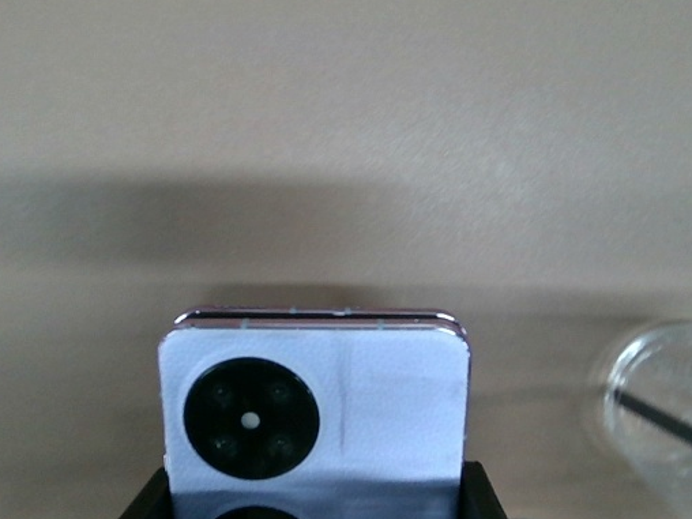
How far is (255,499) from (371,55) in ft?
0.48

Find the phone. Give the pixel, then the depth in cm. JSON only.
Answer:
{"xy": [313, 457], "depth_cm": 12.4}

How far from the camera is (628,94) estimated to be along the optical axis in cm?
19.0

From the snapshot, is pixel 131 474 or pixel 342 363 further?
pixel 131 474

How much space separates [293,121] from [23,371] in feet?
0.44

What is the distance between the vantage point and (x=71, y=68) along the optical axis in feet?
0.60

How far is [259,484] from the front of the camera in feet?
0.41

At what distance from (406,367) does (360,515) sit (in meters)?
0.04

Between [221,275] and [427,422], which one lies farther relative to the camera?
[221,275]

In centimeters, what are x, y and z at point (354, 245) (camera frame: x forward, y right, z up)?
(19.2, 0.3, 0.5)

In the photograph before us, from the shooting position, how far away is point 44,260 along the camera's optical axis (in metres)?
0.19

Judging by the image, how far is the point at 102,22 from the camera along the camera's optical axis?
18.2cm

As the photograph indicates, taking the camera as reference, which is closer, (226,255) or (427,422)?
(427,422)

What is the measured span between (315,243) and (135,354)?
7.8cm

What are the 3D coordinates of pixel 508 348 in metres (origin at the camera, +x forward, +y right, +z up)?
(0.198, 0.062, -0.034)

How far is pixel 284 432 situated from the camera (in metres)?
0.12

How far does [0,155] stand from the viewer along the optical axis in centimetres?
18.5

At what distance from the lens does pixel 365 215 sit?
0.19 meters
